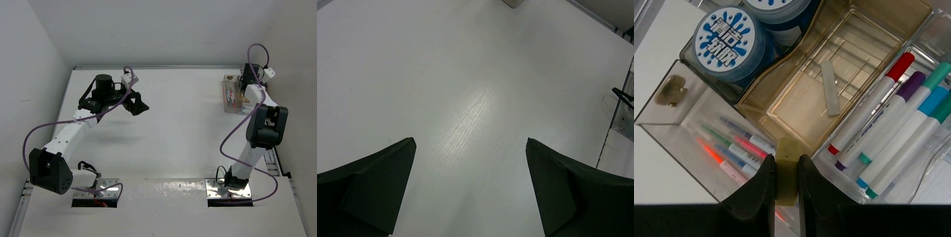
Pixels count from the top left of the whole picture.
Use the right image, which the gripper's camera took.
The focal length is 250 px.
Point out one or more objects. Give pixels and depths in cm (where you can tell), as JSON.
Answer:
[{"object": "tan plastic box", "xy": [794, 105], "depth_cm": 27.6}, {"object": "clear plastic box", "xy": [950, 31]}]

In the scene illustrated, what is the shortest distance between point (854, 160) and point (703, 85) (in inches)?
7.33

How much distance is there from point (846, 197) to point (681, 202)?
0.898 ft

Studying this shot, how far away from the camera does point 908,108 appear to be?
240mm

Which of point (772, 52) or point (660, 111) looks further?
point (660, 111)

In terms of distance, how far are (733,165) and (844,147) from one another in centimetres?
12.4

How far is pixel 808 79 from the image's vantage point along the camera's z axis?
276 millimetres

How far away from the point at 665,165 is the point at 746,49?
0.631ft

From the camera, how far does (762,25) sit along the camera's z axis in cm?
23.3

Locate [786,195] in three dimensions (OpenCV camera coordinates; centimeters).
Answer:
(-0.3, 4.0, 13.0)

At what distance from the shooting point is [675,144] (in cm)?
26.4

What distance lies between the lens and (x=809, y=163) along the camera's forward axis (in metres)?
0.13

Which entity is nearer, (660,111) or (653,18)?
(660,111)

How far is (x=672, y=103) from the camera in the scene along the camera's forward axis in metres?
0.27

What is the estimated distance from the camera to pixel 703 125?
11.61 inches

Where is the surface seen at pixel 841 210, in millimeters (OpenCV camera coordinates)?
(8, 15, 39)

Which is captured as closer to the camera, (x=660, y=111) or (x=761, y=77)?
(x=761, y=77)

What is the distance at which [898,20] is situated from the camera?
239mm
